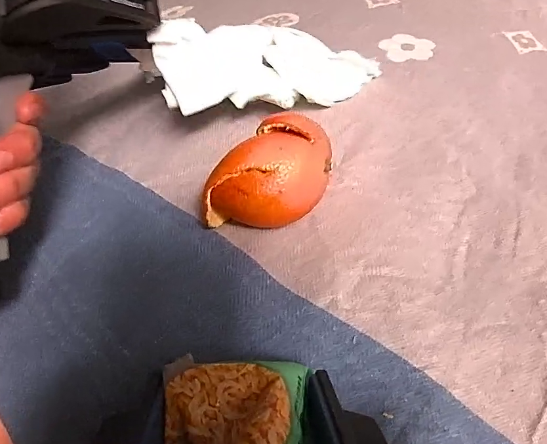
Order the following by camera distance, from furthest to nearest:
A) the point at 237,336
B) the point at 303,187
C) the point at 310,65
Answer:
the point at 310,65 → the point at 303,187 → the point at 237,336

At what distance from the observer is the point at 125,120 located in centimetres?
27.5

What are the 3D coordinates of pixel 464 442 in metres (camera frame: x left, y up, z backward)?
(-0.067, -0.072, -0.111)

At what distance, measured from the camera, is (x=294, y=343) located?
14.7 centimetres

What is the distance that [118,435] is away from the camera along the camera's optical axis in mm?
79

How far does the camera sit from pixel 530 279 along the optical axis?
0.495 ft

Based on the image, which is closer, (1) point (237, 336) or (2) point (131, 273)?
(1) point (237, 336)

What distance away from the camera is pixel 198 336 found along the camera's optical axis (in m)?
0.153

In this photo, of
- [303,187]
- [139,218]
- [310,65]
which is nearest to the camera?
[303,187]

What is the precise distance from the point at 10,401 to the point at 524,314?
0.744 ft

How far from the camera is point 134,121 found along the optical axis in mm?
273

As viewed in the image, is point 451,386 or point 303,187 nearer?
point 451,386

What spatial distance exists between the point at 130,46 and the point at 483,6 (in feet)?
1.073

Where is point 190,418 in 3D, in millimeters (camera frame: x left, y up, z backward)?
(22, -54, -100)

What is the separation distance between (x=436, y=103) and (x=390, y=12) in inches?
5.99

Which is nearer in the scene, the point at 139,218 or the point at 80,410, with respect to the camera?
the point at 80,410

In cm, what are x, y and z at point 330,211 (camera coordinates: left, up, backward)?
(-2.7, 0.5, -18.9)

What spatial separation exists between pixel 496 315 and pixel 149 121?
0.785ft

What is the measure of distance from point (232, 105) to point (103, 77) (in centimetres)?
16.7

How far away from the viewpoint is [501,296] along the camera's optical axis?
148 millimetres

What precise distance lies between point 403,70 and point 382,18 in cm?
9.9

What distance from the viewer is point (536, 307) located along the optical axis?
14.1 cm

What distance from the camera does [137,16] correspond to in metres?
0.173
